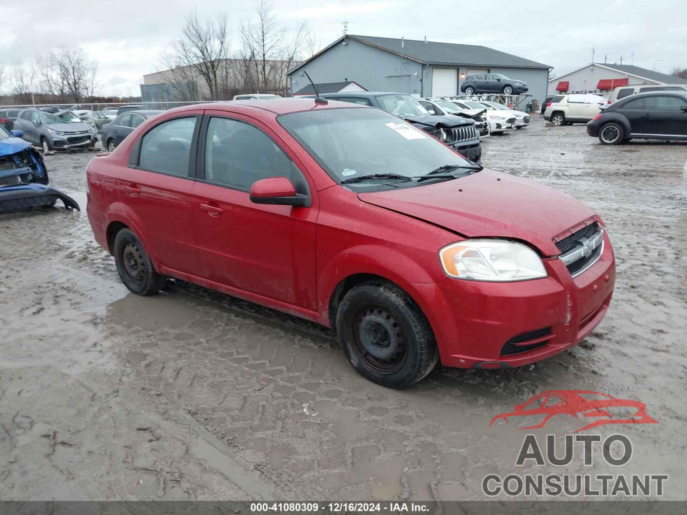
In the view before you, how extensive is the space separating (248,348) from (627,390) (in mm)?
2599

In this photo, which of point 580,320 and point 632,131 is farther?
point 632,131

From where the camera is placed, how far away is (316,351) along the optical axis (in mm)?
4141

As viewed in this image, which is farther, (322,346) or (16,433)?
(322,346)

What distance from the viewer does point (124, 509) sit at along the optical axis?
2.63 meters

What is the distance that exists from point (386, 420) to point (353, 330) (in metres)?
0.65

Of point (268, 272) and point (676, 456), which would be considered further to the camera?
point (268, 272)

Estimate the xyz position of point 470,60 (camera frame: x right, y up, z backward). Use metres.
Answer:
(10.17, 15.79, -44.69)

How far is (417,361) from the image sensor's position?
3.28 m

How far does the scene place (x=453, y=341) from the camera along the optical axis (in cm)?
314

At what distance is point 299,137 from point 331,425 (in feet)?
6.32

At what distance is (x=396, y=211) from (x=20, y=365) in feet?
9.76

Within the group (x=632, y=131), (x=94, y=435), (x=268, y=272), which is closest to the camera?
(x=94, y=435)

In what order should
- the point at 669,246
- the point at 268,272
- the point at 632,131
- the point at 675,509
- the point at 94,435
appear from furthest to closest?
the point at 632,131, the point at 669,246, the point at 268,272, the point at 94,435, the point at 675,509

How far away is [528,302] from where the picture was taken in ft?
9.83

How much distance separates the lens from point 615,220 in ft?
25.3

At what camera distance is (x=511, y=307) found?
2.99 m

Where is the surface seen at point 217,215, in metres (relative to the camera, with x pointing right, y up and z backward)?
(-0.95, 0.32, -4.21)

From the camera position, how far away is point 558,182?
36.2ft

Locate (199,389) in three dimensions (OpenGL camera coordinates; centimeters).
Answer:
(-94, -87, -366)

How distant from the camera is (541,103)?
175ft

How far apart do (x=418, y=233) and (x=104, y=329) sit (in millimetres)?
2952

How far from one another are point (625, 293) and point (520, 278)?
253 cm
